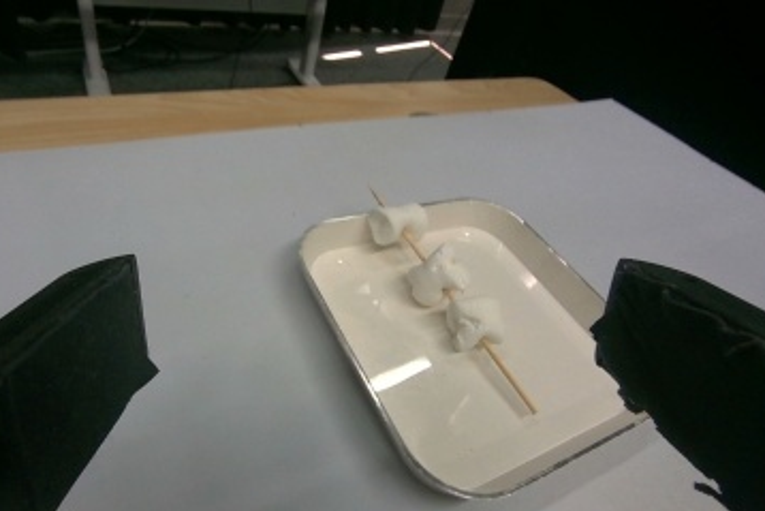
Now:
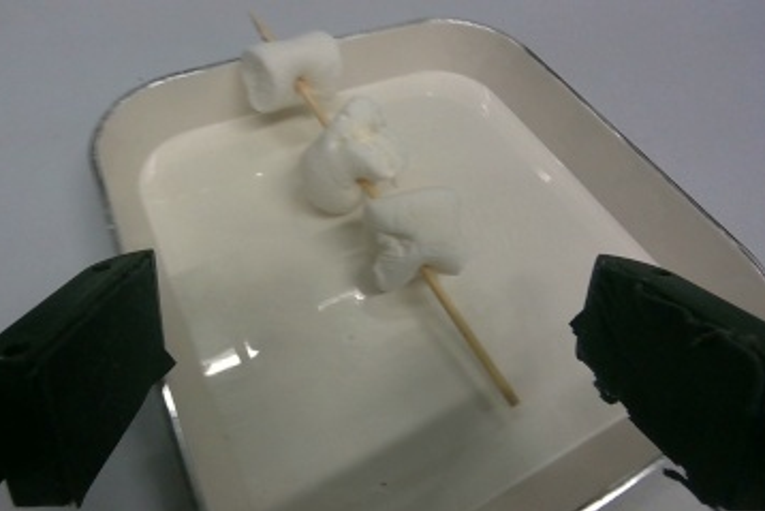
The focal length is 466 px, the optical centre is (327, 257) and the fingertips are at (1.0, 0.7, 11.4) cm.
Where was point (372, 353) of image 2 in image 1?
[455, 384]
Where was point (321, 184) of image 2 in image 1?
[423, 289]
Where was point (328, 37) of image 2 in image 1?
[419, 206]
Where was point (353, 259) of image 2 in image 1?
[437, 333]
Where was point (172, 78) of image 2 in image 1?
[334, 219]
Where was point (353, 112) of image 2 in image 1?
[444, 251]
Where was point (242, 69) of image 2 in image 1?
[370, 219]
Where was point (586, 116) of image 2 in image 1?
[558, 262]
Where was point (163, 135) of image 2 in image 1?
[321, 251]
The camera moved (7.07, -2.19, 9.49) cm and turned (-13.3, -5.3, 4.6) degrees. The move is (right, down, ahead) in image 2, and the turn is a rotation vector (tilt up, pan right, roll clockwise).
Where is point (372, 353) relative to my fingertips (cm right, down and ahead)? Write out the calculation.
Same point in image 1: (455, 384)
Lens distortion: small
Without the rotation = (455, 384) rotated by (13.3, 5.3, -4.6) degrees = (503, 263)
Disparity in x = 503 - 372 = 131 px
Pixels from centre = 503 - 327 = 176 px
Depth = (focal length × move right - pixels from centre × move ahead) / disparity = (466 × 7.07 - 176 × 9.49) / 131 = (3294.62 - 1670.24) / 131 = 1624.38 / 131 = 12.4 cm
Right of the camera = (x - centre x) × depth / focal length = (372 - 327) × 12.4 / 466 = 1.2 cm
Down from the camera = (y - centre y) × depth / focal length = (353 - 257) × 12.4 / 466 = 2.6 cm
Offset = (right, down, depth) - fingertips = (1.2, 2.6, 12.4) - (1.0, 0.7, 11.4) = (0.2, 1.9, 1.0) cm
Between the fingers? no
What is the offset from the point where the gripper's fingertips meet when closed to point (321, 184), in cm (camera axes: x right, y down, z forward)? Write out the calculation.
Same point in image 1: (423, 289)
Lens distortion: small
Without the rotation = (423, 289) rotated by (13.3, 5.3, -4.6) degrees = (469, 170)
Disparity in x = 469 - 321 = 148 px
Pixels from centre = 469 - 327 = 142 px
Depth = (focal length × move right - pixels from centre × move ahead) / disparity = (466 × 7.07 - 142 × 9.49) / 148 = (3294.62 - 1347.58) / 148 = 1947.04 / 148 = 13.2 cm
Right of the camera = (x - centre x) × depth / focal length = (321 - 327) × 13.2 / 466 = -0.2 cm
Down from the camera = (y - centre y) × depth / focal length = (184 - 257) × 13.2 / 466 = -2.1 cm
Offset = (right, down, depth) - fingertips = (-0.2, -2.1, 13.2) - (1.0, 0.7, 11.4) = (-1.2, -2.8, 1.8) cm
Between the fingers? no
